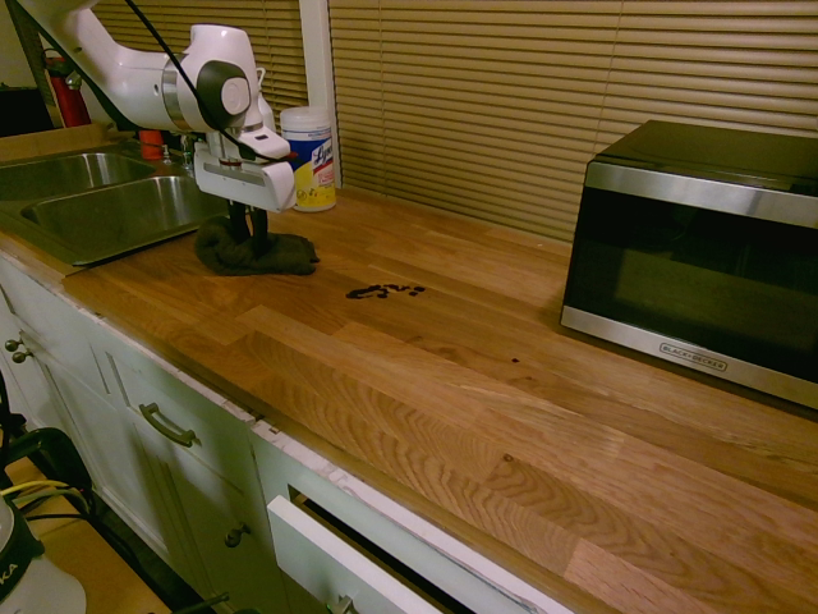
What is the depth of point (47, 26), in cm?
52.3
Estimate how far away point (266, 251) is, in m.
0.860
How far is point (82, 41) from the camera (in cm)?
55.9
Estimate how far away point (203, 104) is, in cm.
62.1
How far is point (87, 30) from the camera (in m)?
0.562
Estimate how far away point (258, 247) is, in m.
0.846
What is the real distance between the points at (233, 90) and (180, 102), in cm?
6.7
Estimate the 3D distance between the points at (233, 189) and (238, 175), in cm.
2.9
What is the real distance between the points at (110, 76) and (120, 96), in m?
0.024
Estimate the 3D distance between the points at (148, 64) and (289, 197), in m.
0.239
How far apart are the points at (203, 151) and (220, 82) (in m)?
0.208
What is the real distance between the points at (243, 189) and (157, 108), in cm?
18.1
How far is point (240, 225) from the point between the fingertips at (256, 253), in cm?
5.4
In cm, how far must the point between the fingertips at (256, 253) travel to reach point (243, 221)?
5.8
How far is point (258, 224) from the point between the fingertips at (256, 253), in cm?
7.4
